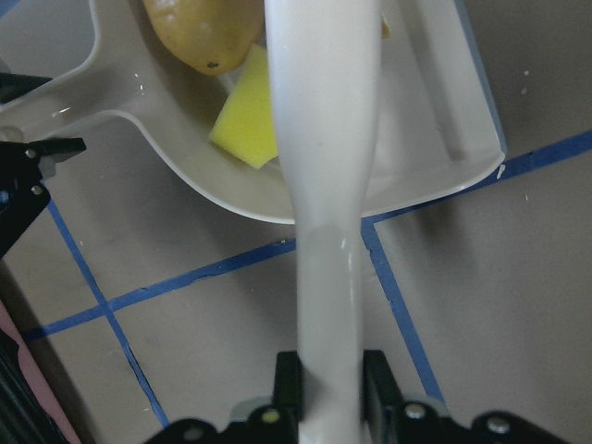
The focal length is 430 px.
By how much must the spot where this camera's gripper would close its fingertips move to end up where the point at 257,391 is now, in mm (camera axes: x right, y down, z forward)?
(-43, 74, 177)

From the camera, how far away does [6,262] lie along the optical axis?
38.8cm

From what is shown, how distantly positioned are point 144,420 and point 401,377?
24.4cm

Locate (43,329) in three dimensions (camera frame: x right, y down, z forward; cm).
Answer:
(-23.7, 9.9, 39.9)

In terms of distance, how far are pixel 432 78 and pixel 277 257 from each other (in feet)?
0.487

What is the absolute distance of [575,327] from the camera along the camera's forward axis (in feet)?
0.807

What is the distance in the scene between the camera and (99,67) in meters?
0.227

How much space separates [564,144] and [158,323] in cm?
30.7

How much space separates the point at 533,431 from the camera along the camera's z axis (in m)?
0.102

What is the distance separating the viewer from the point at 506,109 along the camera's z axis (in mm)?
225

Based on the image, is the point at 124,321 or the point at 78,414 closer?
the point at 124,321

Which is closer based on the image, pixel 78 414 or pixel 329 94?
pixel 329 94

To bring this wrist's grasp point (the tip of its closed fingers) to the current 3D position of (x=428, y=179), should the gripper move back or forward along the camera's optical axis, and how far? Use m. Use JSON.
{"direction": "forward", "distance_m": 0.078}

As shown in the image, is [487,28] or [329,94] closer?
[329,94]

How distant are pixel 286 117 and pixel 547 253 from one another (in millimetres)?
180

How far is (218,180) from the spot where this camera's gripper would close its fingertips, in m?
0.129

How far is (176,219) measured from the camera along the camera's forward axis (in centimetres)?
31.4

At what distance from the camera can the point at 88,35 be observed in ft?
0.961

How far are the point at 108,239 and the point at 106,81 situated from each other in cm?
14.7

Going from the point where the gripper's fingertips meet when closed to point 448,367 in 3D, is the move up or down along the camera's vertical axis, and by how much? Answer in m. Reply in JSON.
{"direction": "down", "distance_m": 0.036}

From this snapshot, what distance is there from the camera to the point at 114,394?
1.291 ft

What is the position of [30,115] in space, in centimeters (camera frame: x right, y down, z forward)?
(-14.7, -6.0, 23.5)

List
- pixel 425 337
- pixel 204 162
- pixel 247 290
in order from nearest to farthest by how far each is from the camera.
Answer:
pixel 204 162
pixel 425 337
pixel 247 290

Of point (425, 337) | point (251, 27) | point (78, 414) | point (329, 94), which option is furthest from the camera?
point (78, 414)

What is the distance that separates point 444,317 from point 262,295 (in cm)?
12.4

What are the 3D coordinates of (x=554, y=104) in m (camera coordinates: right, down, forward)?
(0.131, -0.060, 0.218)

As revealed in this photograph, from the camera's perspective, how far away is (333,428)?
141 millimetres
